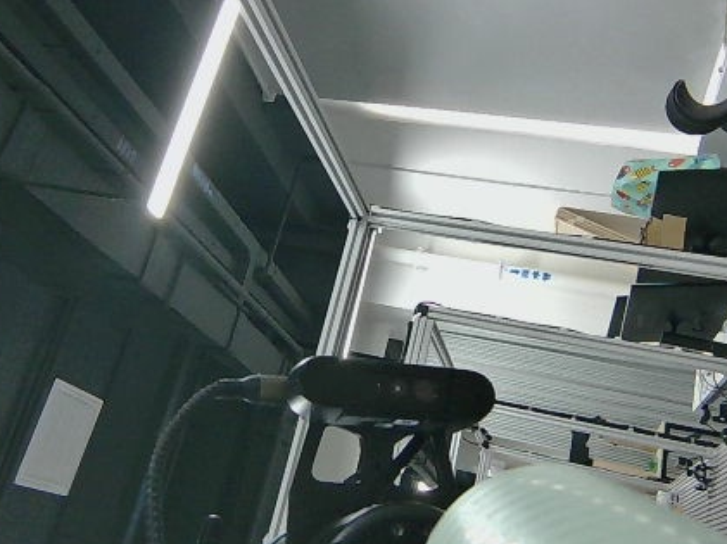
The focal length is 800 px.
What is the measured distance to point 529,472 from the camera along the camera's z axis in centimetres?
21.8

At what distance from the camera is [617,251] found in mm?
1435

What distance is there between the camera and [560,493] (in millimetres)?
196

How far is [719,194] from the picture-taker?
213.8 cm

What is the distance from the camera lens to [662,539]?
164 millimetres

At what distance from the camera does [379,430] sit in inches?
14.36

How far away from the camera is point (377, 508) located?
336 mm
